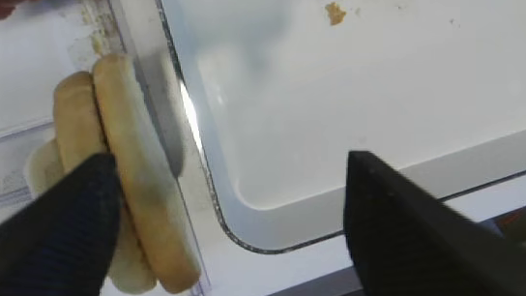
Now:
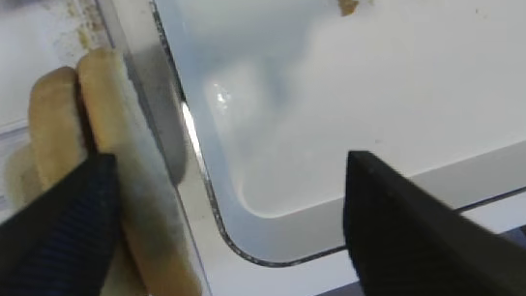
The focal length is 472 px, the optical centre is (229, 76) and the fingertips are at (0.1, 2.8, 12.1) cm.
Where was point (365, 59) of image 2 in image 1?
[351, 63]
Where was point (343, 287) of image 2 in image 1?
[332, 274]
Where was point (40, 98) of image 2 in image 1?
[63, 99]
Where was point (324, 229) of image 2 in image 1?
[316, 220]
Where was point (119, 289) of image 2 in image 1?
[131, 270]
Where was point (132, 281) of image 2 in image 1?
[142, 263]
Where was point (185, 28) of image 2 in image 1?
[187, 28]
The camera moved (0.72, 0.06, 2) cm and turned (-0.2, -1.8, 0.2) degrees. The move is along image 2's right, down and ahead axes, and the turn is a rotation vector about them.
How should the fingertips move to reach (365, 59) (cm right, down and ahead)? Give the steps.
Same point in image 1: (351, 63)
Lens distortion: small
Without the rotation = (351, 63) rotated by (0.2, 1.8, -0.2) degrees = (367, 61)
Disparity in x = 367 − 365 = 2 px, too small to triangulate
Depth by eye ≈ 22.1 cm
Right of the camera = (x − centre x) × depth / focal length = (365 − 229) × 22.1 / 472 = 6.4 cm
Down from the camera = (y − centre y) × depth / focal length = (59 − 76) × 22.1 / 472 = -0.8 cm
Offset = (right, down, depth) − fingertips = (6.4, -0.8, 22.1) − (0.1, 2.8, 12.1) = (6.3, -3.6, 10.0) cm
Between the fingers? no
